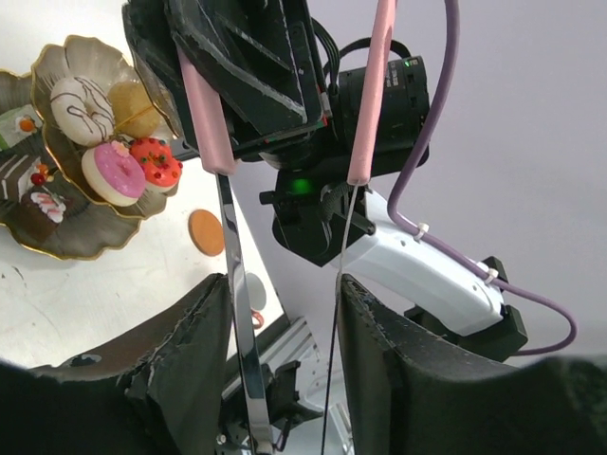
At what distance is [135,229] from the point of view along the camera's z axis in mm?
551

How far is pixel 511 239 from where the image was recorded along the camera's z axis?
71.8 cm

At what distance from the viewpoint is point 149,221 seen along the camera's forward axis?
634 mm

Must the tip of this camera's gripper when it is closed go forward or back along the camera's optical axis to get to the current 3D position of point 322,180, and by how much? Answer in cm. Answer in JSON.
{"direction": "forward", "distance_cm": 15.1}

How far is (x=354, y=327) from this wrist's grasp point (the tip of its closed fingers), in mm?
43

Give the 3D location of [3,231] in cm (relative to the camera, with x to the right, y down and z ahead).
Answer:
(-33.0, 0.5, 43.5)

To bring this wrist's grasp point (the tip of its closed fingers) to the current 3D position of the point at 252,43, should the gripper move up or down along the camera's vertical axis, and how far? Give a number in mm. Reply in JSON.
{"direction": "up", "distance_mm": 90}

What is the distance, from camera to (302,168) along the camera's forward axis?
297 mm

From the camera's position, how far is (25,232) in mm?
420

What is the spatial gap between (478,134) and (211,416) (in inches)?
27.04

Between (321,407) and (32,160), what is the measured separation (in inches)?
20.72

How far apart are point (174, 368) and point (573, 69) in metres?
0.741

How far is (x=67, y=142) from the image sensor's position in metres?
0.377

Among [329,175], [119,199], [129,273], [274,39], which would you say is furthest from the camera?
[129,273]

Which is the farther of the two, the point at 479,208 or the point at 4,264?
the point at 479,208

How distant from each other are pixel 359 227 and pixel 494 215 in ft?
1.607

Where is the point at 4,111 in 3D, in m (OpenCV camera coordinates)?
(-0.350, -0.136, 0.463)

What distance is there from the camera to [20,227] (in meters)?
0.416

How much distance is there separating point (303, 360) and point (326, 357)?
0.322 feet

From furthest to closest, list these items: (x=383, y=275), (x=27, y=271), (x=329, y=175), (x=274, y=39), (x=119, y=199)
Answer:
(x=27, y=271), (x=119, y=199), (x=383, y=275), (x=329, y=175), (x=274, y=39)

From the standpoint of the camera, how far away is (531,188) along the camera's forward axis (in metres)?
0.690

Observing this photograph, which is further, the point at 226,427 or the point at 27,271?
the point at 226,427

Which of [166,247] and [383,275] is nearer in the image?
[383,275]

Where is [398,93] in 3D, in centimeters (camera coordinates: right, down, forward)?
(6.0, -8.4, 26.1)

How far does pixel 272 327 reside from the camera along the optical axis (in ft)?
2.722

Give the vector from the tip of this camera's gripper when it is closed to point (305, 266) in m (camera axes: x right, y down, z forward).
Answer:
(0.011, 0.066, 0.745)

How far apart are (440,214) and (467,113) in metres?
0.176
